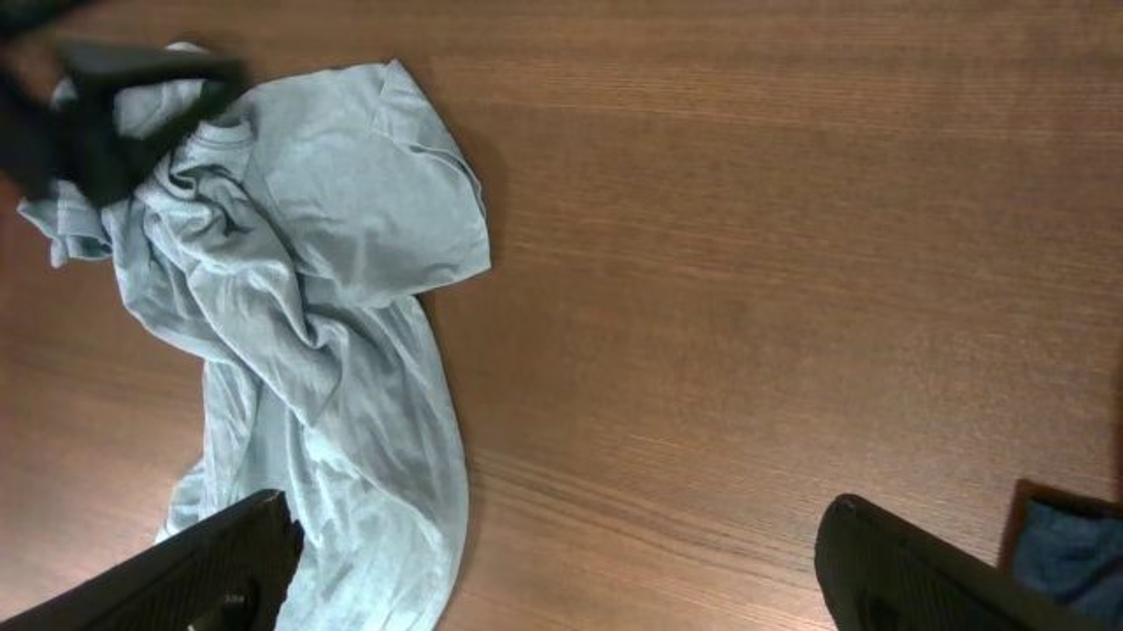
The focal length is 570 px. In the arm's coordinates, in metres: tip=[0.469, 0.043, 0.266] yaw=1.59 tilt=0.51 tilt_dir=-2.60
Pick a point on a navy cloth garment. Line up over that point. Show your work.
Navy cloth garment: pixel (1065, 561)
Going straight down, the gripper lands at: (674, 373)
Error right in the picture ≈ 0.201 m
Error up in the picture ≈ -0.091 m
Picture right, in the arm's axes = (cos(yaw), sin(yaw)) = (cos(1.59), sin(1.59)) = (-0.019, 1.000)
Picture up, in the arm's axes = (-sin(yaw), cos(yaw)) = (-1.000, -0.019)
Move = error right × picture right + error up × picture up = 0.201 × (-0.019, 1.000) + (-0.091) × (-1.000, -0.019) = (0.087, 0.203) m
Target = tip + move = (0.469, 0.043) + (0.087, 0.203) = (0.556, 0.246) m
Distance to move = √(0.087² + 0.203²) = 0.221 m
Already lined up (within 0.02 m)? 0.221 ≥ 0.02, so no
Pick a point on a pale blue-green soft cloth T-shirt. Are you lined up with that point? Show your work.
Pale blue-green soft cloth T-shirt: pixel (306, 218)
Going straight down, the gripper lands at: (674, 373)
Error right in the picture ≈ -0.273 m
Error up in the picture ≈ 0.109 m
Picture right, in the arm's axes = (cos(yaw), sin(yaw)) = (cos(1.59), sin(1.59)) = (-0.019, 1.000)
Picture up, in the arm's axes = (-sin(yaw), cos(yaw)) = (-1.000, -0.019)
Move = error right × picture right + error up × picture up = -0.273 × (-0.019, 1.000) + 0.109 × (-1.000, -0.019) = (-0.104, -0.275) m
Target = tip + move = (0.469, 0.043) + (-0.104, -0.275) = (0.365, -0.232) m
Distance to move = √((-0.104)² + (-0.275)²) = 0.294 m
Lined up (within 0.02 m)? 0.294 ≥ 0.02, so no
